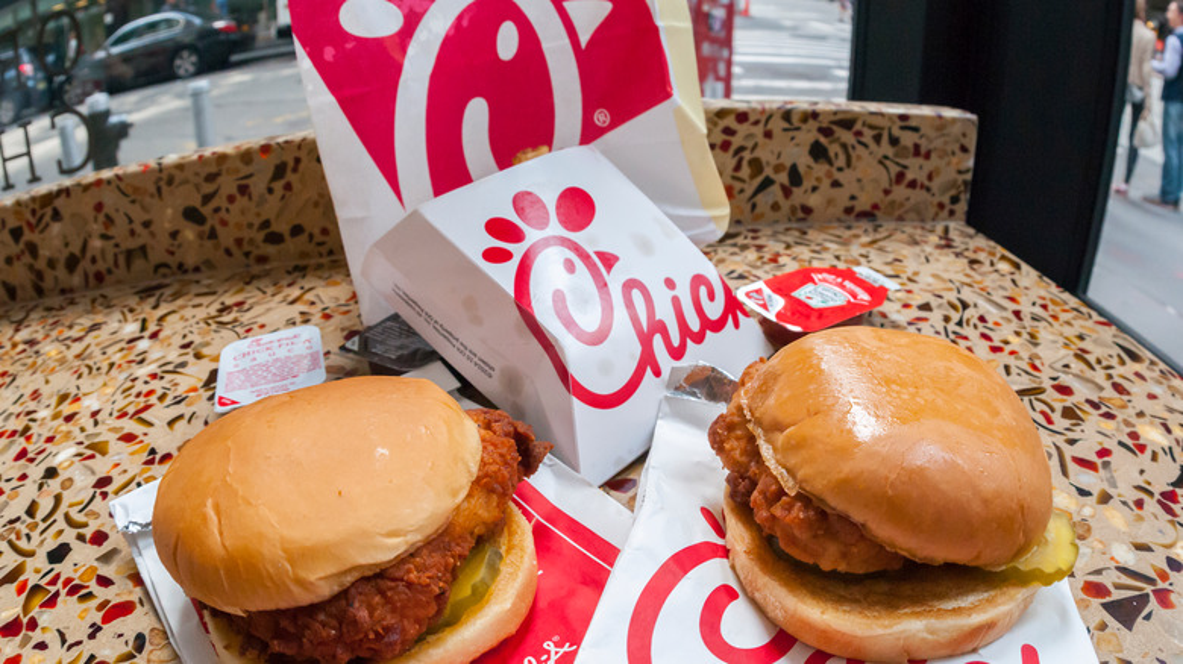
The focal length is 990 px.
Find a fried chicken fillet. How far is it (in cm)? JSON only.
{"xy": [786, 508], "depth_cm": 29.4}
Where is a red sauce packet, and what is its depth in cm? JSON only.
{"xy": [815, 299], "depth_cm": 43.7}
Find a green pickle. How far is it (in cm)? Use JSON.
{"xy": [470, 584], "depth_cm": 29.3}
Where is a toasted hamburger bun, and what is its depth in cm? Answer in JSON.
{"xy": [313, 504], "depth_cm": 27.3}
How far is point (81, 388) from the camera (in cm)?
42.5
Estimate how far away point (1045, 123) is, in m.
0.527
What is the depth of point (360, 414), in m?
0.299
